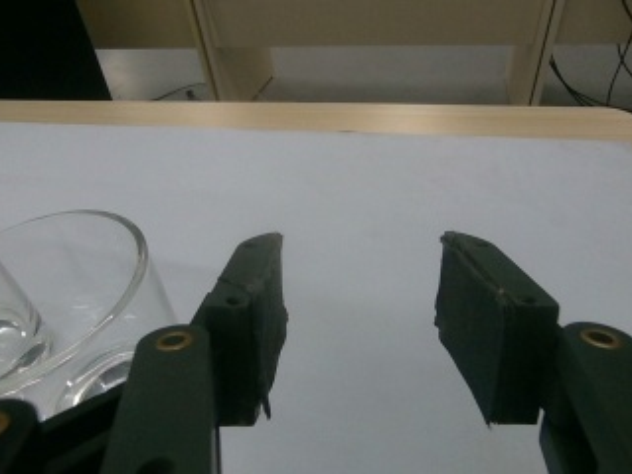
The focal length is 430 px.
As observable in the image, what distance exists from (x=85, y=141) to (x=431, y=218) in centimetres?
31.9

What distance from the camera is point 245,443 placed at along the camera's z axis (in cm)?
17.2

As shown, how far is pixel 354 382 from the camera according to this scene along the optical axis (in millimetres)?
187

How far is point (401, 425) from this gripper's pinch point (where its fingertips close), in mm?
94

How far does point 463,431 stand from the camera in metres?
0.167

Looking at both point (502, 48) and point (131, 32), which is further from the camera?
point (502, 48)

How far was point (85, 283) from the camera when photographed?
17.0 centimetres

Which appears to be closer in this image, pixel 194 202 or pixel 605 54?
pixel 194 202

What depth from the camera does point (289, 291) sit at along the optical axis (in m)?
0.231

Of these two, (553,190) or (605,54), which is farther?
(605,54)

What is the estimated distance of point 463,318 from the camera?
0.287 ft

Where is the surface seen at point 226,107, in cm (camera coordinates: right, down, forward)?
(-9.6, -13.9, 46.2)

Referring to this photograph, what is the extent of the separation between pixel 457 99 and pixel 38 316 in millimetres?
1955

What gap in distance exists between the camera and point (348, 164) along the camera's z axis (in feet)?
1.047

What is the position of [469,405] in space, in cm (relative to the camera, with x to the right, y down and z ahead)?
(6.3, 6.9, 17.4)

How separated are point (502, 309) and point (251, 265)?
4.8 centimetres

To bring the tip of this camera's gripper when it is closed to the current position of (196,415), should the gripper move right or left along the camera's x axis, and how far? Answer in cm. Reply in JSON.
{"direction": "left", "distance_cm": 2.6}

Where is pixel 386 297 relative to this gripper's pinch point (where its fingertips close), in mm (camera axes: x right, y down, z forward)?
(25, 24, 109)

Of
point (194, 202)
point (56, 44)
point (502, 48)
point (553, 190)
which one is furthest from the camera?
point (502, 48)

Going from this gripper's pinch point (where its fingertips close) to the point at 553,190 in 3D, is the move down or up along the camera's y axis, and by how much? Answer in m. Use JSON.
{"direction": "up", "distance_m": 0.037}

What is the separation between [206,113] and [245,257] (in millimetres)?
401

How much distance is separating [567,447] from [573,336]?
1.7 cm

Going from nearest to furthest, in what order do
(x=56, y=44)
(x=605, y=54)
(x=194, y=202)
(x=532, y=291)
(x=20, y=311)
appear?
(x=532, y=291), (x=20, y=311), (x=194, y=202), (x=56, y=44), (x=605, y=54)

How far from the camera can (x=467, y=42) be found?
1.433m

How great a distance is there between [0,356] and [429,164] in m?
0.268

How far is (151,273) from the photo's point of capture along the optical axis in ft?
0.452

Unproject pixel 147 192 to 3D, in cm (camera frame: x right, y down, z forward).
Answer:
(-12.5, -3.3, 32.0)
